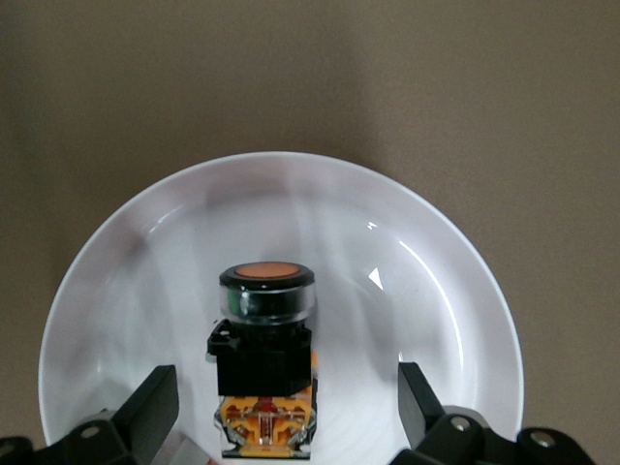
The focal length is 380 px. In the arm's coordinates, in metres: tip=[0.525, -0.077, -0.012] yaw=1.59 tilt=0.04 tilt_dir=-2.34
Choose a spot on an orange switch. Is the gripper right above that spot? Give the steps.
Orange switch: pixel (263, 366)
Spot straight below the gripper: (287, 370)
Offset right in the image ≈ -0.006 m
Offset up in the image ≈ 0.016 m
Image right, in the arm's axes = (cos(yaw), sin(yaw)) = (cos(1.59), sin(1.59)) = (-0.019, 1.000)
Image up, in the arm's axes = (-sin(yaw), cos(yaw)) = (-1.000, -0.019)
Move = offset right × image right + offset up × image up = -0.006 × (-0.019, 1.000) + 0.016 × (-1.000, -0.019) = (-0.016, -0.006) m
Target = tip + move = (0.525, -0.077) + (-0.016, -0.006) = (0.509, -0.083) m
Length of the move = √((-0.016)² + (-0.006)²) = 0.017 m
Lined up (within 0.02 m)? 0.017 < 0.02, so yes
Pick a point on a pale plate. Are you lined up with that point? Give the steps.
Pale plate: pixel (426, 281)
Spot straight below the gripper: (287, 370)
Offset right in the image ≈ 0.058 m
Offset up in the image ≈ 0.041 m
Image right, in the arm's axes = (cos(yaw), sin(yaw)) = (cos(1.59), sin(1.59)) = (-0.019, 1.000)
Image up, in the arm's axes = (-sin(yaw), cos(yaw)) = (-1.000, -0.019)
Move = offset right × image right + offset up × image up = 0.058 × (-0.019, 1.000) + 0.041 × (-1.000, -0.019) = (-0.042, 0.057) m
Target = tip + move = (0.525, -0.077) + (-0.042, 0.057) = (0.483, -0.020) m
Length of the move = √((-0.042)² + 0.057²) = 0.071 m
Lined up (within 0.02 m)? 0.071 ≥ 0.02, so no
